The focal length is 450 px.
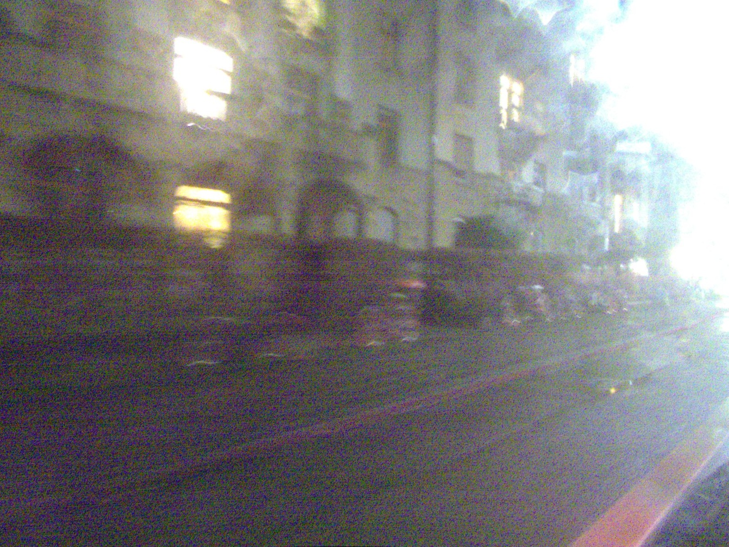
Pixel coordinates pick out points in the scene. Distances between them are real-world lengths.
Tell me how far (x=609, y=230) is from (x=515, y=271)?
23.7m

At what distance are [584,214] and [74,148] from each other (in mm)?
25537

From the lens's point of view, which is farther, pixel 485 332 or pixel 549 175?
pixel 549 175

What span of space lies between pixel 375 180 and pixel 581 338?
9.22 metres

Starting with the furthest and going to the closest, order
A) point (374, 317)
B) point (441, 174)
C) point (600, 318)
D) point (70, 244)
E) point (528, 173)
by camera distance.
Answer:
point (528, 173) > point (441, 174) > point (600, 318) > point (374, 317) > point (70, 244)

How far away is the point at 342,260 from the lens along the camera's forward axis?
816 centimetres

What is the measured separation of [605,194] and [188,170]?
30.1m

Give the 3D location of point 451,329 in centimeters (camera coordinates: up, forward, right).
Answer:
(-126, 1069, 201)

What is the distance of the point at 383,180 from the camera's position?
17096mm

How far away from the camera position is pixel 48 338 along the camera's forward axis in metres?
5.99

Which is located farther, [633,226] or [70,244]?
[633,226]

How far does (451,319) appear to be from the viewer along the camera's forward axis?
11.5 meters

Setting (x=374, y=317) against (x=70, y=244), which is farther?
(x=374, y=317)

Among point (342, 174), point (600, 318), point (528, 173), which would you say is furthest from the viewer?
point (528, 173)

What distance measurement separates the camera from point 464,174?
22063 mm

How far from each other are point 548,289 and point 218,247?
10.5 meters

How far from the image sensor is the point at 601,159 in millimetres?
28082

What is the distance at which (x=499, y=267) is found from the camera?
11.6m

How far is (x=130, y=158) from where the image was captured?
10.5 metres

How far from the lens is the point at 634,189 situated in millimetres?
34634

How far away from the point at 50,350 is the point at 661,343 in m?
11.5

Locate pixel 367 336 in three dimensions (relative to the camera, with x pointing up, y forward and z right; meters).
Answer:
(-1.10, 8.25, 0.03)

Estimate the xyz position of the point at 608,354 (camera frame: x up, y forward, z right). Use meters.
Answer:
(-1.44, 8.64, 4.52)
